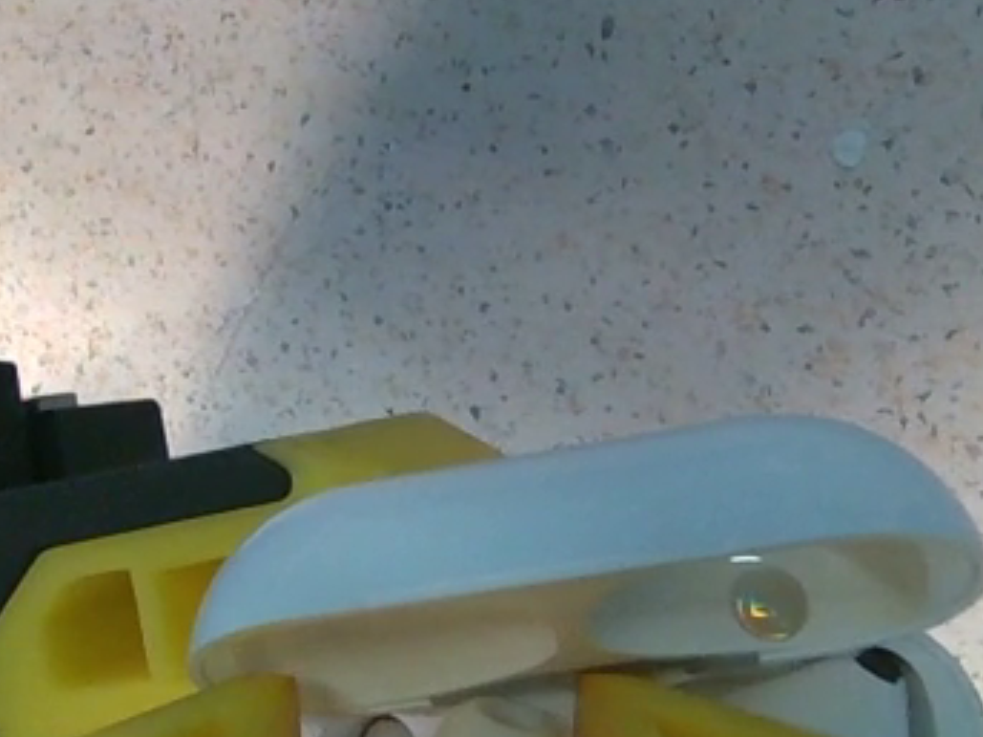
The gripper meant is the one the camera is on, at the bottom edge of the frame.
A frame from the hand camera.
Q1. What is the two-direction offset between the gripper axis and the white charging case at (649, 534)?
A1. right 0.6 in, then up 1.0 in

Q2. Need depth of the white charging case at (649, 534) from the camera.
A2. 3.1 in

